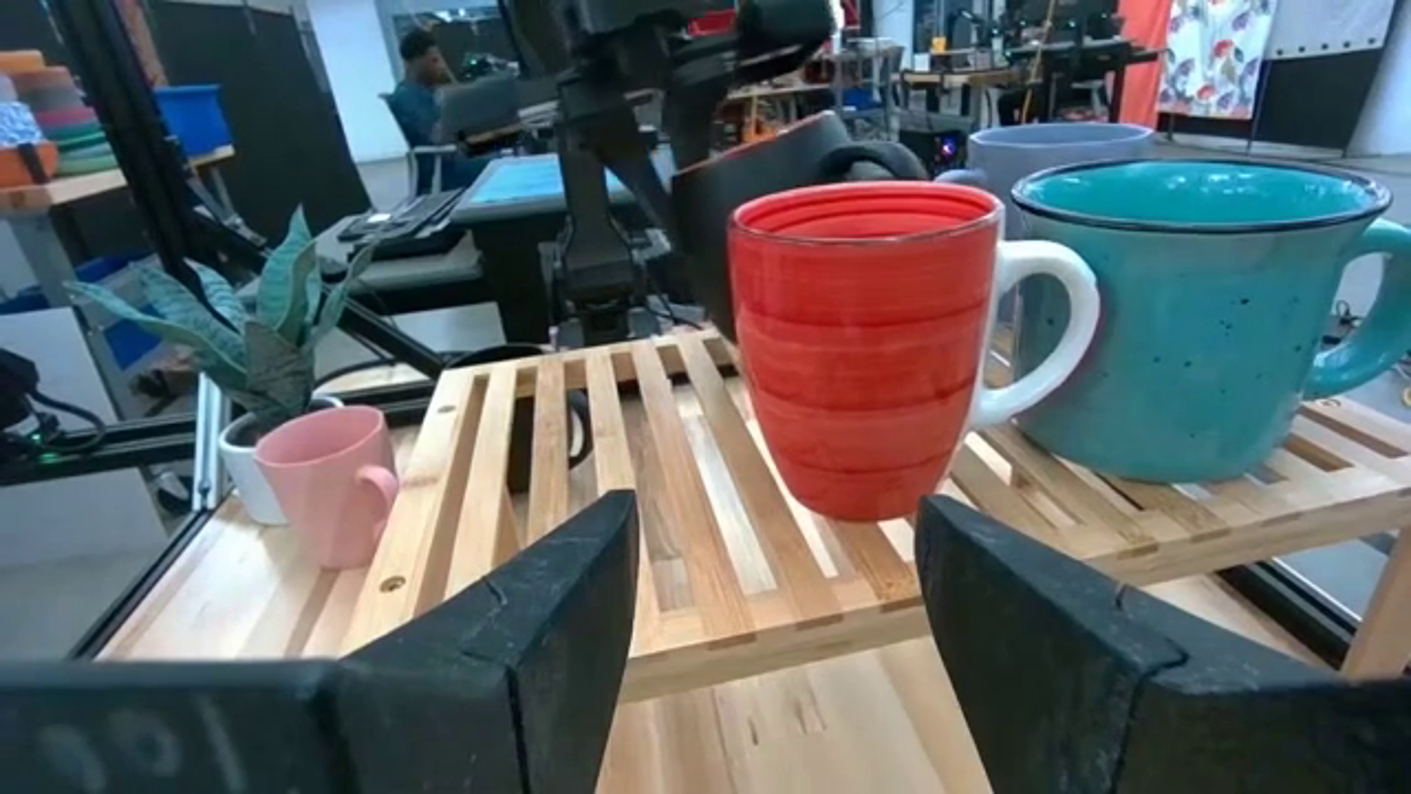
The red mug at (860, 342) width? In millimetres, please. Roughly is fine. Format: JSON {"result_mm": 121}
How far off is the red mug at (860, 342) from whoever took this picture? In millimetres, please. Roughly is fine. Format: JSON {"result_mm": 215}
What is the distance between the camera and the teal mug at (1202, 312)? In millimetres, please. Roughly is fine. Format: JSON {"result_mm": 228}
